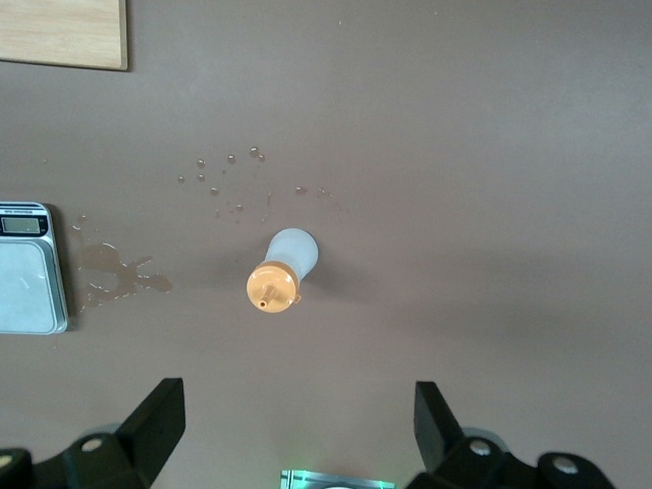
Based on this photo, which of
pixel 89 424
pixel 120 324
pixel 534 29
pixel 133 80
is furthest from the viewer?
pixel 89 424

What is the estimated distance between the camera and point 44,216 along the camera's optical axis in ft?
1.84

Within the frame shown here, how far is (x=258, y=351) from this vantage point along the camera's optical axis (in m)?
0.62

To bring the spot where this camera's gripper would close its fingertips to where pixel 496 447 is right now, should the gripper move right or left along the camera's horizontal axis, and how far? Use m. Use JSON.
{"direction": "right", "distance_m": 0.056}

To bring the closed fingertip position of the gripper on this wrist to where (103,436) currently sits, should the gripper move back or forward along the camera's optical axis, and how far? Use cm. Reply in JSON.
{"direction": "back", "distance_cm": 5.6}

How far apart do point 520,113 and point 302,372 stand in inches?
19.08

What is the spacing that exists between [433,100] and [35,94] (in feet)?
1.78

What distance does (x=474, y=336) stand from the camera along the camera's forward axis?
588mm

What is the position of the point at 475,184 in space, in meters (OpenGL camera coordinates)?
(0.199, 0.083, -0.534)

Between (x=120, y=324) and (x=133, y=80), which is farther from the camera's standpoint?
(x=120, y=324)

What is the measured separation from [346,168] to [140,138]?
0.29 meters

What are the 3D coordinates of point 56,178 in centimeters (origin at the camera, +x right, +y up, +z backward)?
(-39.5, 9.8, -56.7)

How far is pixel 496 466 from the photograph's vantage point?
97mm

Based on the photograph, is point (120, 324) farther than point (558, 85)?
Yes

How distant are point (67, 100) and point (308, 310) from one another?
0.45m

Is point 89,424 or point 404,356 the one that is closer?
point 404,356

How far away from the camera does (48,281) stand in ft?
1.87

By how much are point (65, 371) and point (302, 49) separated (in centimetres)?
62.7

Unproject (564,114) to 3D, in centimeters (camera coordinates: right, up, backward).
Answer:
(30.6, 17.0, -50.5)

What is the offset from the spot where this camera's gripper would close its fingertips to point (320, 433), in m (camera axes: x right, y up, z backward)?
(-0.002, -0.249, -0.484)

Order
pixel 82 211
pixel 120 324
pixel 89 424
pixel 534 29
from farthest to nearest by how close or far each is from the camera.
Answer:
pixel 89 424 → pixel 120 324 → pixel 82 211 → pixel 534 29

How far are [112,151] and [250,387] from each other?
0.41 m

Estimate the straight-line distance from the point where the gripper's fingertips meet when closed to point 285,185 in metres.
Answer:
0.41

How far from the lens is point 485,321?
0.58 metres

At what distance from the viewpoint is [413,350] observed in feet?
1.97

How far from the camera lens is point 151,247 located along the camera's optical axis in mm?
584

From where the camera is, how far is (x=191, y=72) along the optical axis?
0.52 m
